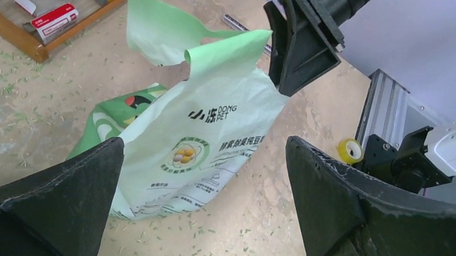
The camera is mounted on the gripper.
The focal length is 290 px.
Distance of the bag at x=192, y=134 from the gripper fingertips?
~11.4 centimeters

